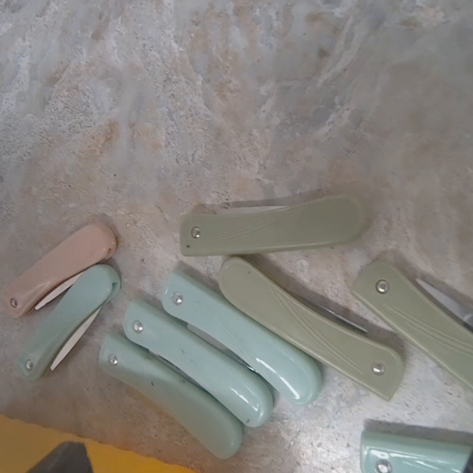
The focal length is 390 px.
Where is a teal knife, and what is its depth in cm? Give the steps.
Position in the image: (194, 302)
Endpoints: (166, 282), (318, 392)
Size in the image = sqrt((318 - 166)**2 + (392 - 282)**2) = 188 px
True size ~ 9.7 cm
Distance from the camera = focal length * true size / size in the image = 390 * 9.7 / 188 = 20.1 cm
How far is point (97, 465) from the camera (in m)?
0.206
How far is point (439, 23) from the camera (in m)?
0.175
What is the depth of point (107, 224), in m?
0.239
